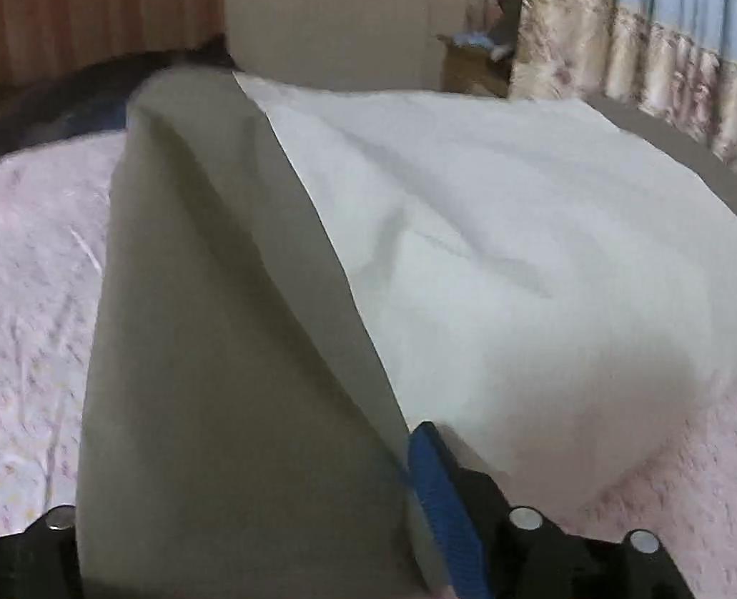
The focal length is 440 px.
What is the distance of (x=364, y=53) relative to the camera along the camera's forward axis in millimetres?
2380

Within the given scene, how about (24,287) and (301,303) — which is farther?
(24,287)

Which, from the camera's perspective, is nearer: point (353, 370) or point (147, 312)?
point (147, 312)

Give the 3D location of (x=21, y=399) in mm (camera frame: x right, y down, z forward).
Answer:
(-153, 44, 148)

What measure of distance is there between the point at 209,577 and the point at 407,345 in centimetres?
9.5

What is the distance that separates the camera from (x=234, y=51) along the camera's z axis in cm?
217.9

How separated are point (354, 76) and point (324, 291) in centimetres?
266.6

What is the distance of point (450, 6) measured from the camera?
2299mm

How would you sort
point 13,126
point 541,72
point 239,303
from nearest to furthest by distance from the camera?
point 239,303 → point 541,72 → point 13,126

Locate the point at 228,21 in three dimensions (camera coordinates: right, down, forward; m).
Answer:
(-0.713, -1.597, 2.062)

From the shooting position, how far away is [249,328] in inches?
5.50

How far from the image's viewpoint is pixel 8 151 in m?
0.972

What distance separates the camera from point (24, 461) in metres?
0.126

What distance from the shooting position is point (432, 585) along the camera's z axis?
11.2 centimetres

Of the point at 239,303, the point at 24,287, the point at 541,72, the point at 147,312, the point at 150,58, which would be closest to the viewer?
the point at 147,312

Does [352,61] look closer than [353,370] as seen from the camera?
No

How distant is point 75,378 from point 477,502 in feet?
0.567

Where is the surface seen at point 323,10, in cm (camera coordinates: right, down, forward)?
(-18.1, -167.4, 215.7)

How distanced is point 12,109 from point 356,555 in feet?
7.378

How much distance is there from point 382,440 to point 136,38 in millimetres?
3292

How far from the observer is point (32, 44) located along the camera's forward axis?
2054 millimetres

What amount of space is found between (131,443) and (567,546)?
0.101 metres

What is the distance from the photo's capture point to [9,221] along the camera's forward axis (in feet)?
0.879
